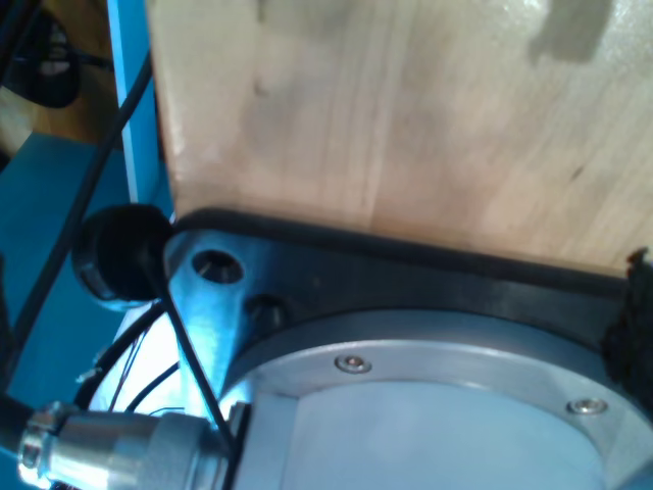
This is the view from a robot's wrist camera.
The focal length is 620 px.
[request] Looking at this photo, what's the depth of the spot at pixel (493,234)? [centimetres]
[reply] 12.9cm
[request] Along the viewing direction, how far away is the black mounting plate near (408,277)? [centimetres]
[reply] 13.5cm
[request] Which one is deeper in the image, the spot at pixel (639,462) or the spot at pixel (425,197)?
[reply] the spot at pixel (639,462)
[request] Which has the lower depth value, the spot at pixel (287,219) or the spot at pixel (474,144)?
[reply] the spot at pixel (474,144)
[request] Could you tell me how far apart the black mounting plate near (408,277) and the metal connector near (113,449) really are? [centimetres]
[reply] 8.1cm
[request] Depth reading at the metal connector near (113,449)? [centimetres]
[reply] 14.9cm
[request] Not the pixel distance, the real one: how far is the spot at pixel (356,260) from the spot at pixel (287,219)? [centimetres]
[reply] 1.7cm
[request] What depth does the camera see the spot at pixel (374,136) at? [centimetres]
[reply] 11.5cm
